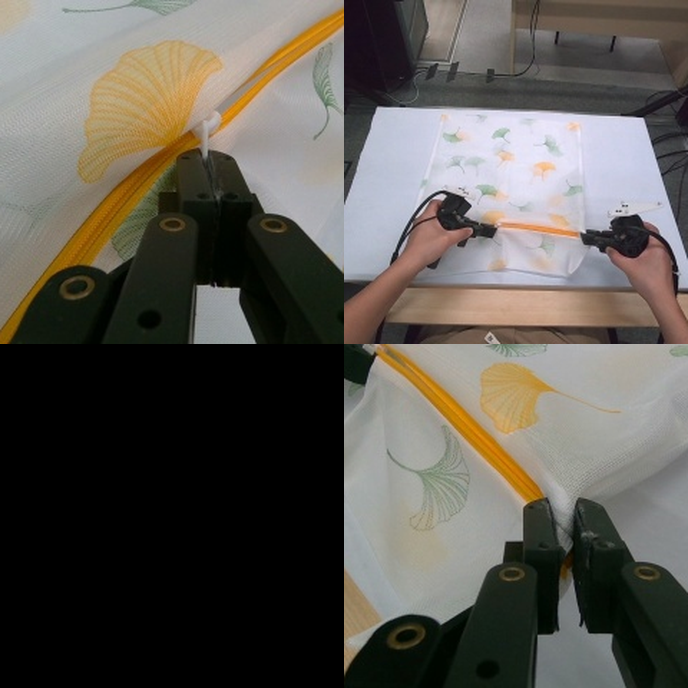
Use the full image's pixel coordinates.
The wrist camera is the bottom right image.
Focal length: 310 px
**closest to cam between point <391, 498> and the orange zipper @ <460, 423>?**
orange zipper @ <460, 423>

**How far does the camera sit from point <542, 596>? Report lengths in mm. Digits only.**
79

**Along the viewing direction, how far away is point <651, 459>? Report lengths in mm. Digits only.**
136

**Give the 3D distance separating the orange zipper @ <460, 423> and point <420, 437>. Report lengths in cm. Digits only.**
5.4

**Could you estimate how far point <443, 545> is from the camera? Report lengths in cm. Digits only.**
17.8

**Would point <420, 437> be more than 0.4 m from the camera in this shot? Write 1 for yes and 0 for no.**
0

